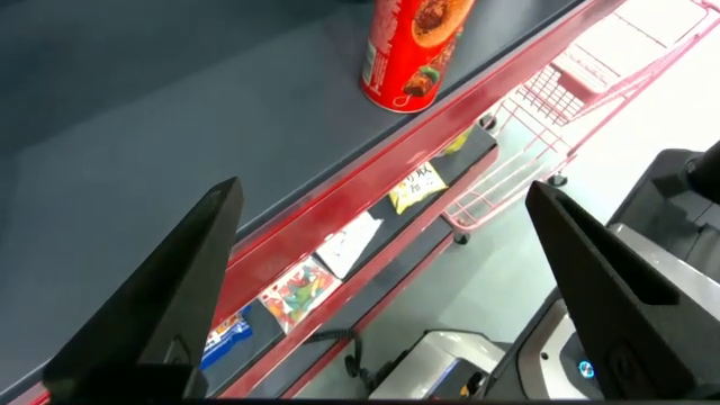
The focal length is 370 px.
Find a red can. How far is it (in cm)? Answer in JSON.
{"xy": [416, 29], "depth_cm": 24.3}
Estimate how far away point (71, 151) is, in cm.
24.6
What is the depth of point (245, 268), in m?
0.231
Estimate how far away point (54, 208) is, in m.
0.225
